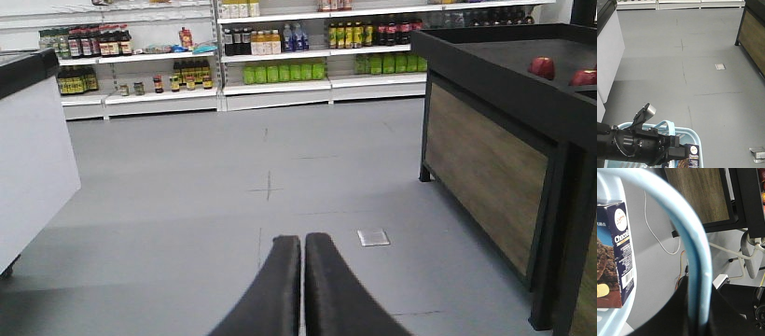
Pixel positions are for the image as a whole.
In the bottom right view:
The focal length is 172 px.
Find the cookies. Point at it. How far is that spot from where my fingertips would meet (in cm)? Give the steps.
Where the fingertips would meet: at (695, 287), depth ≈ 12.0 cm
Cookies: at (613, 252), depth ≈ 18.6 cm
Ahead = object depth - fingertip depth = 18.6 - 12.0 = 6.6 cm
Right of the fingertips ≈ -8.8 cm
Down from the fingertips ≈ -2.1 cm
Straight-line distance = sqrt(ahead^2 + right^2 + down^2) = sqrt(6.6^2 + (-8.8)^2 + (-2.1)^2) = 11.2 cm
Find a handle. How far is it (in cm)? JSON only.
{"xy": [693, 248], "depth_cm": 7.6}
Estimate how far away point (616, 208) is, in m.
0.191
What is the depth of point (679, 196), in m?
0.073
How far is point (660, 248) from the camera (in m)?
1.369
